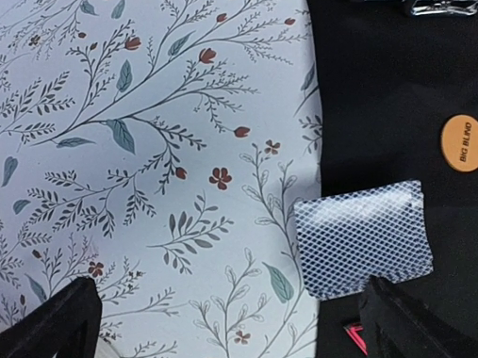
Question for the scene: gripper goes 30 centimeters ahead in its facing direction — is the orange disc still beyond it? No.
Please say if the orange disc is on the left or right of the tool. Right, that's it.
